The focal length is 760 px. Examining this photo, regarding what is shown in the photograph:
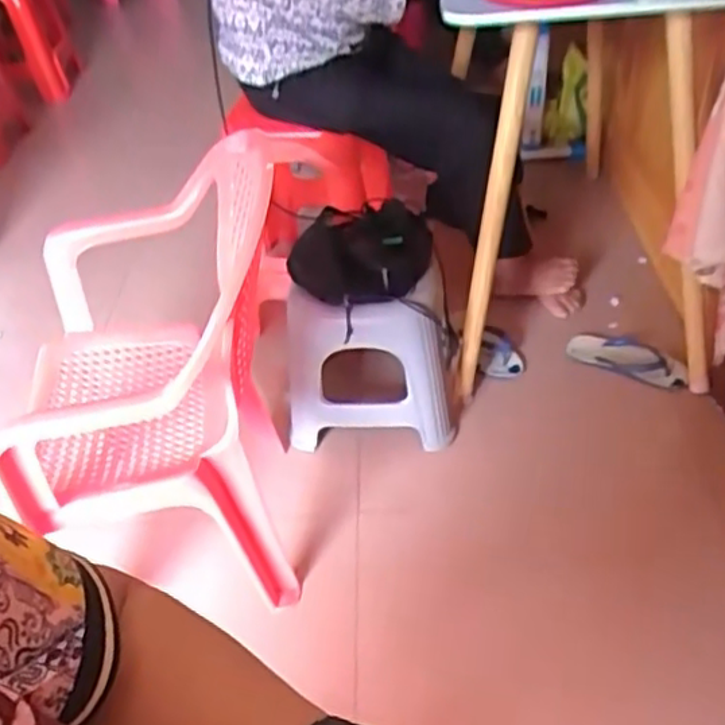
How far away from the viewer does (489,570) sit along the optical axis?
55.82 inches

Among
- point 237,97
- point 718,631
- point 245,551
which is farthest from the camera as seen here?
point 237,97

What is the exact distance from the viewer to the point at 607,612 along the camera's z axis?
1310mm

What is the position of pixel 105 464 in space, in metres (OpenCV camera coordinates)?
(-0.340, 0.135, 1.012)

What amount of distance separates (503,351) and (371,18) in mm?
704

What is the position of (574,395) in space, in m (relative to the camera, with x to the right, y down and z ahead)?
(0.429, 0.067, 1.543)

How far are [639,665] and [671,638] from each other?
71 millimetres

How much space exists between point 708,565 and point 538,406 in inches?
16.88

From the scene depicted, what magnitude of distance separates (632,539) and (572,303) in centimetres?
58.5

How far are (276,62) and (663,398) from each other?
0.97 m

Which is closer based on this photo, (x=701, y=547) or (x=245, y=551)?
(x=245, y=551)

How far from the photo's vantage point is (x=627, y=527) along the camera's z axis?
136.1 cm

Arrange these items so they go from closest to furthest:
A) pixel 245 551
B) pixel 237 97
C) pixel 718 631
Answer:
1. pixel 245 551
2. pixel 718 631
3. pixel 237 97

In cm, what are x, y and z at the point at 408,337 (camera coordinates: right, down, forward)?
(7.8, -4.2, 128.4)

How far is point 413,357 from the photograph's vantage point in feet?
4.28

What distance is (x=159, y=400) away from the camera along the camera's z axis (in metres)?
0.86

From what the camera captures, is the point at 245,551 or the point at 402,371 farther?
the point at 402,371

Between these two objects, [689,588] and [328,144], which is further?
[328,144]

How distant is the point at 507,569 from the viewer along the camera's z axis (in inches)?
55.53

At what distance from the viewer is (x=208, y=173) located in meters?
1.03

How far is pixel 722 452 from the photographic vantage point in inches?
54.13

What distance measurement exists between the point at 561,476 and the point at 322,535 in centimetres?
47.4

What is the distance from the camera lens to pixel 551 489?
1.44m
